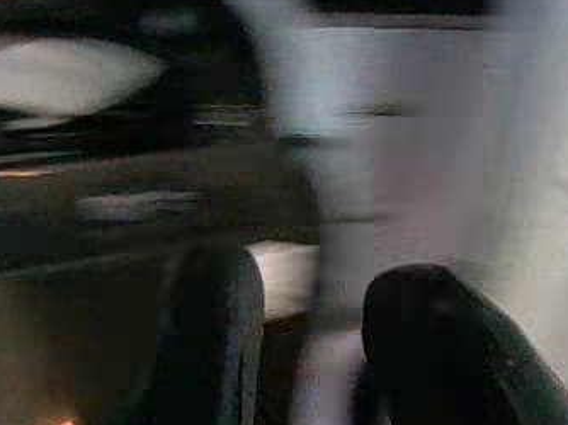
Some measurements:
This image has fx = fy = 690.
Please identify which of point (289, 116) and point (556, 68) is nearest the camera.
point (556, 68)

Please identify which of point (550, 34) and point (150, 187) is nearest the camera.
point (550, 34)

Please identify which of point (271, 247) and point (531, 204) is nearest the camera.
point (531, 204)

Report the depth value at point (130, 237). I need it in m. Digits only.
0.342

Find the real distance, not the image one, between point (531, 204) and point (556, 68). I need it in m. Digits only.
0.061

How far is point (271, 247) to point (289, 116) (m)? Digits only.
0.069

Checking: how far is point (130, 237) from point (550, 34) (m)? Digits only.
0.213

